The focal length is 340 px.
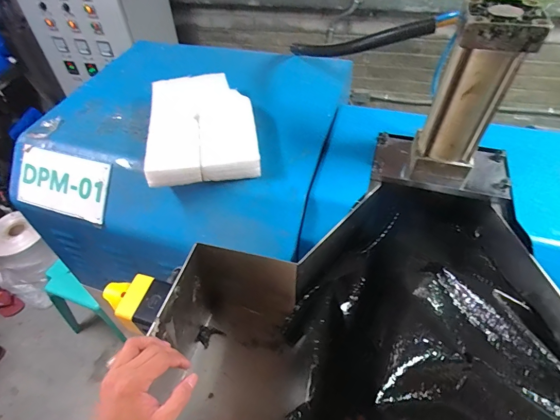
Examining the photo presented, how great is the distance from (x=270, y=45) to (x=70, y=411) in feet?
6.837

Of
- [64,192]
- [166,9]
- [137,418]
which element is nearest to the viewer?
[137,418]

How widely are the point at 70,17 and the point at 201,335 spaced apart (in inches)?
72.10

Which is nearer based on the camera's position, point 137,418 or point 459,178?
point 137,418

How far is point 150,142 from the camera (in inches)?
24.56

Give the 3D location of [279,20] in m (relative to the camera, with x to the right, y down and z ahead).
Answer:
(-0.007, -1.014, 1.850)

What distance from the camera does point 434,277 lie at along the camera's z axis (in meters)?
0.584

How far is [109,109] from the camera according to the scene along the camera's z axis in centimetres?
77.3

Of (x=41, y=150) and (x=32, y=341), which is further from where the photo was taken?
(x=32, y=341)

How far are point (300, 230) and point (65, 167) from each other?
50.9 centimetres

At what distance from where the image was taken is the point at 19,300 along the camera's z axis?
1.733 m

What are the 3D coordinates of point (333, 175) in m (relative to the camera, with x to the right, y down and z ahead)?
(0.098, -0.064, 0.657)

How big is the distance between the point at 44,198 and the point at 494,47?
852mm

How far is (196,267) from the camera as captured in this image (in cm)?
58.2

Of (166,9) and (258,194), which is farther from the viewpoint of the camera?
(166,9)

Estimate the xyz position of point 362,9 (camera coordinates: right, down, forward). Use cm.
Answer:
(37.8, -93.9, 165.5)

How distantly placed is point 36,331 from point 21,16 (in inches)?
67.72

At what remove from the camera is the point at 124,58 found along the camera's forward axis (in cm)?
97.5

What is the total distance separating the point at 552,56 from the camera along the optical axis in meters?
1.686

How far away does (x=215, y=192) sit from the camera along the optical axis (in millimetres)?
623

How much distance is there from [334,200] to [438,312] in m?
0.238

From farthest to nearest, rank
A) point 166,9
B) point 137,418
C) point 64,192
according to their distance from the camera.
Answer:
point 166,9 → point 64,192 → point 137,418

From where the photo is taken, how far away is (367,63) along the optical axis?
1.978 metres
